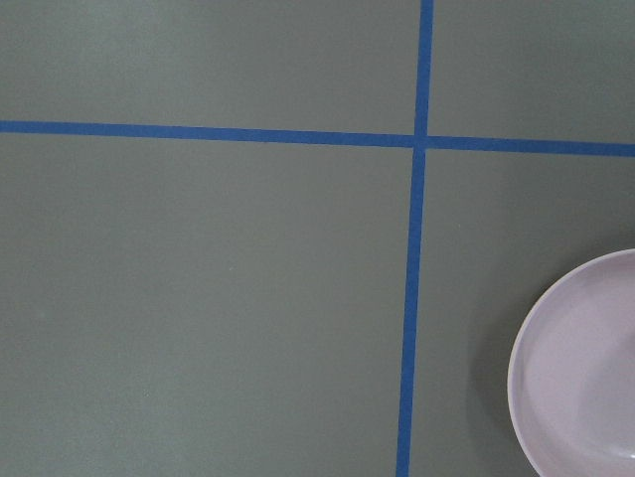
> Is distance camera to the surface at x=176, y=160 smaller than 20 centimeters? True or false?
false
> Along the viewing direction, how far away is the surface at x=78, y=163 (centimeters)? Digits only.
38.3
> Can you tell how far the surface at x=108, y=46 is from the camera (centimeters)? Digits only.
37.9
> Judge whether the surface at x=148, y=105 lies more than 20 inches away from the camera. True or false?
false
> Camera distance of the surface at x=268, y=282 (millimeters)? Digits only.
373
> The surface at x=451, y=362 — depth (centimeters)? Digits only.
36.3
